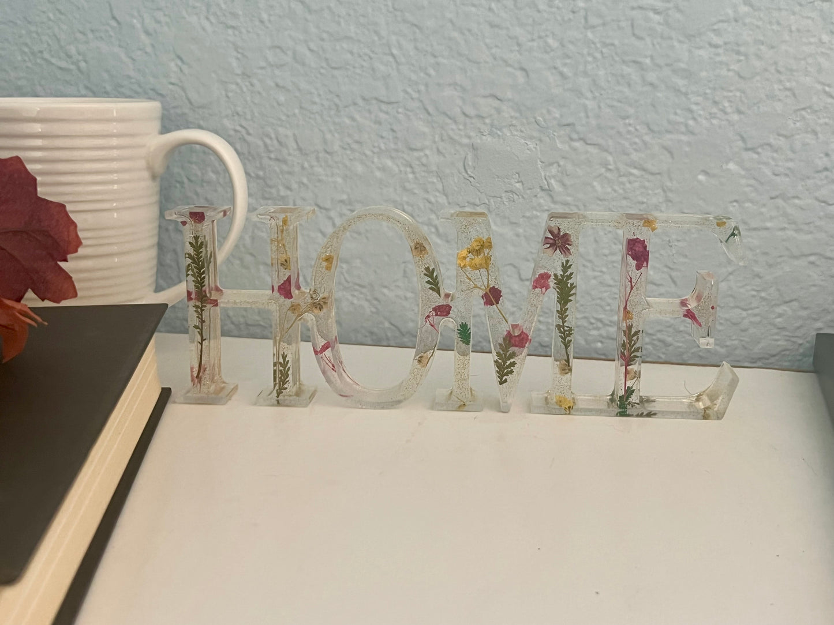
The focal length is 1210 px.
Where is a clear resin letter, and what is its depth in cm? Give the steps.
Pixel: (635, 321)
Edge pixels: (620, 415), (661, 216)
Size in the image = sqrt((661 - 620)**2 + (415 - 216)**2) = 203 px
Real size ~ 7.8 cm
Distance = focal length * real size / size in the image = 1210 * 7.8 / 203 = 46.5 cm
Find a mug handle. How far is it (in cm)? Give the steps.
Pixel: (238, 190)
Edge pixels: (178, 300), (202, 130)
Size in the image = sqrt((202 - 178)**2 + (300 - 130)**2) = 172 px
Real size ~ 6.9 cm
Distance = focal length * real size / size in the image = 1210 * 6.9 / 172 = 48.5 cm
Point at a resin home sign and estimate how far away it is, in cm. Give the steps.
Pixel: (453, 310)
Edge pixels: (191, 301), (712, 318)
Size in the image = sqrt((712 - 191)**2 + (318 - 301)**2) = 521 px
Real size ~ 19.9 cm
Distance = focal length * real size / size in the image = 1210 * 19.9 / 521 = 46.2 cm
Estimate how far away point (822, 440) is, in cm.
45.3
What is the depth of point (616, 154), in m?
0.513
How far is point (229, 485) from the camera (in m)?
0.411
